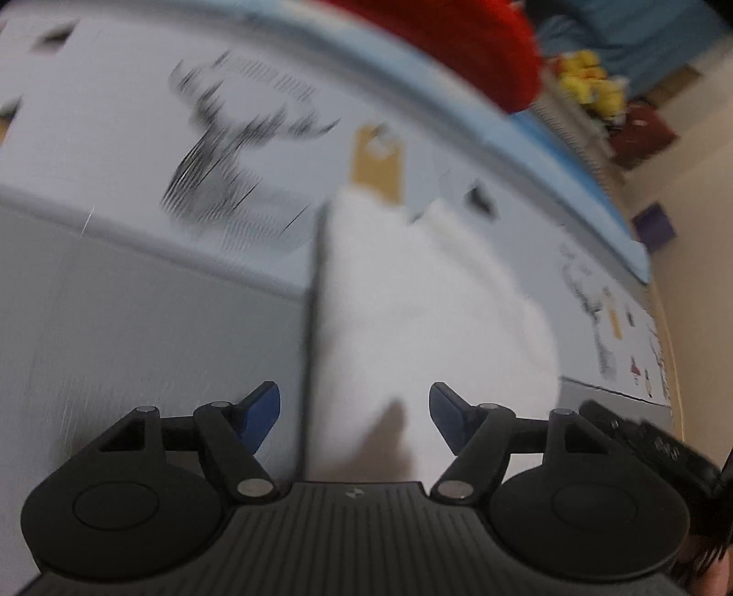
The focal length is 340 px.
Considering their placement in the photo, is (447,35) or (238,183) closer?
(238,183)

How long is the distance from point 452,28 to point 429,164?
0.405 meters

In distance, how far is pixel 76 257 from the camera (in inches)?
6.15

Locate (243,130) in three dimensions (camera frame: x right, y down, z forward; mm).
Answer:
(-99, -152, 262)

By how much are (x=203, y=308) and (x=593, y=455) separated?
20.0 cm

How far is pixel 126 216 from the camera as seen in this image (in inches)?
7.22

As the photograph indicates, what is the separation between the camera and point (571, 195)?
676 mm

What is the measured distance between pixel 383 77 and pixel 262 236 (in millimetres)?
393

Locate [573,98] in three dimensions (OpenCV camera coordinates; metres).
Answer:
(0.872, -0.831, 0.987)

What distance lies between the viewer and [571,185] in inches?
27.66

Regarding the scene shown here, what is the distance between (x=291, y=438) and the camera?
0.622 feet

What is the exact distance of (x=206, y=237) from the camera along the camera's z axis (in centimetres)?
21.0

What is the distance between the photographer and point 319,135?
308 mm

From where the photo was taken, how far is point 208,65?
0.273 meters

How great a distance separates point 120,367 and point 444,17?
74.1 centimetres

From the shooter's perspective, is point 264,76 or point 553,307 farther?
point 553,307

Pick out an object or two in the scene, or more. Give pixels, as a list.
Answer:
- small white garment (422, 312)

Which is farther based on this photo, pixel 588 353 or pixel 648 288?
pixel 648 288
